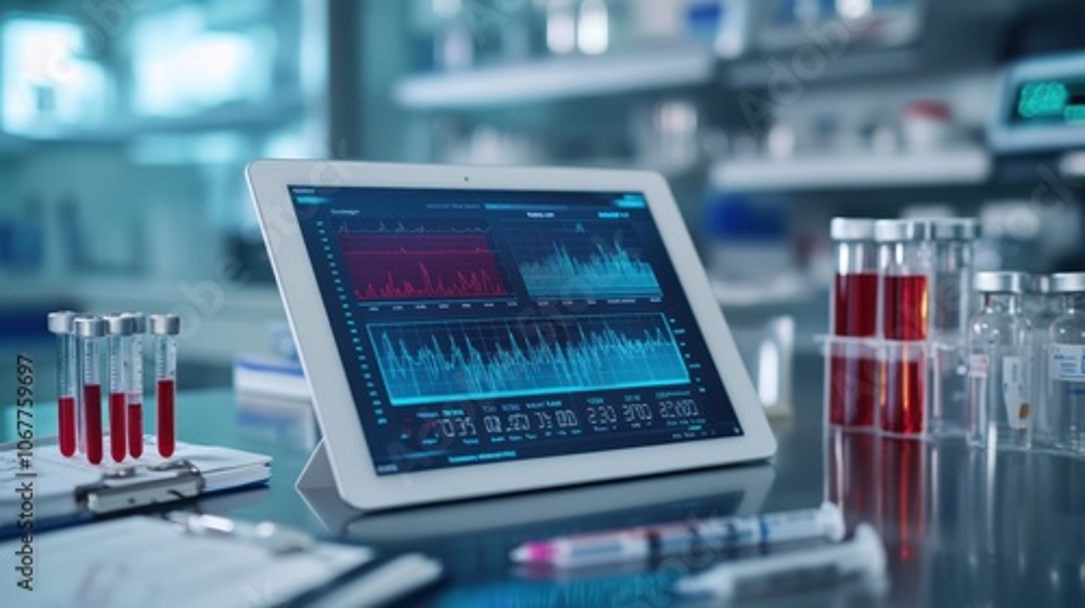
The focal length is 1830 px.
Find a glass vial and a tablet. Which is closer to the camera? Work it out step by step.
Glass vial: at (903, 324), depth ≈ 92.3 cm
Tablet: at (500, 326), depth ≈ 81.0 cm
Depths: 81.0 < 92.3
Answer: tablet
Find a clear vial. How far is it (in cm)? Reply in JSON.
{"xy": [951, 322], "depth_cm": 97.6}
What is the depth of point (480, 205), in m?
0.844
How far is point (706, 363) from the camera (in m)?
0.858
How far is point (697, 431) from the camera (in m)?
0.833
